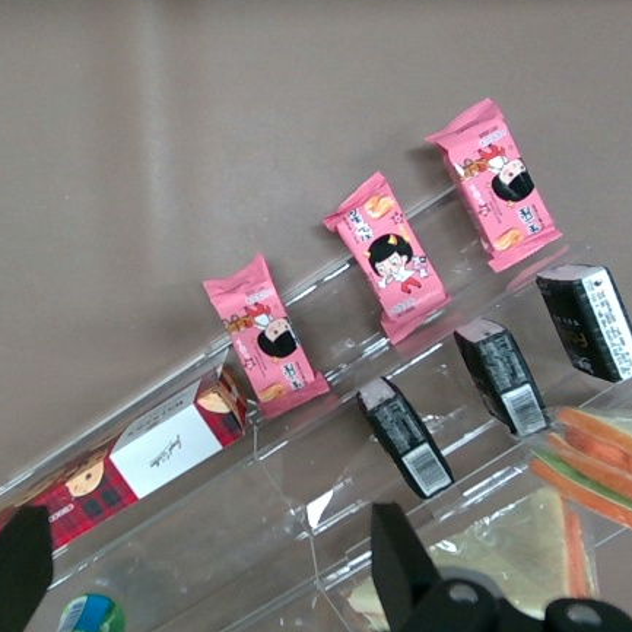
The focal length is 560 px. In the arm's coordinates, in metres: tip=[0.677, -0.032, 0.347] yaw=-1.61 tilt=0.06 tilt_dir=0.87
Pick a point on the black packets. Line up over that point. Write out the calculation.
Black packets: at (501, 381)
Where the gripper would land: (260, 352)
Offset right in the picture ≈ 0.158 m
Offset up in the picture ≈ -0.009 m
Picture right, in the arm's axes = (cos(yaw), sin(yaw)) = (cos(-1.61), sin(-1.61)) = (-0.039, -0.999)
Picture up, in the arm's axes = (-sin(yaw), cos(yaw)) = (0.999, -0.039)
Move = offset right * picture right + offset up * picture up = 0.158 * (-0.039, -0.999) + (-0.009) * (0.999, -0.039) = (-0.015, -0.157) m
Target = tip + move = (0.677, -0.032) + (-0.015, -0.157) = (0.662, -0.189) m
Distance to move = sqrt((-0.015)^2 + (-0.157)^2) = 0.158 m
Lined up to begin with (within 0.02 m)? 0.158 >= 0.02, so no
